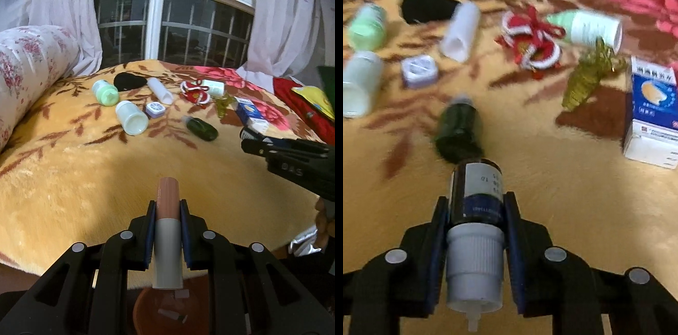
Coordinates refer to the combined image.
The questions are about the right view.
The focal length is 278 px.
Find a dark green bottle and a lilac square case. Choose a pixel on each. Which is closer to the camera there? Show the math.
Dark green bottle: pixel (458, 131), depth ≈ 19.1 cm
Lilac square case: pixel (420, 70), depth ≈ 26.9 cm
Compare the depths: 19.1 < 26.9
Closer to the camera: dark green bottle
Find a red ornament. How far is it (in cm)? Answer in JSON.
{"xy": [530, 41], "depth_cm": 26.5}
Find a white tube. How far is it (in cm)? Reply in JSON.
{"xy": [460, 36], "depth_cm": 28.4}
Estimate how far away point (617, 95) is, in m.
0.258
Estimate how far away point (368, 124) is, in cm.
23.7
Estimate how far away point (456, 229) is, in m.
0.100
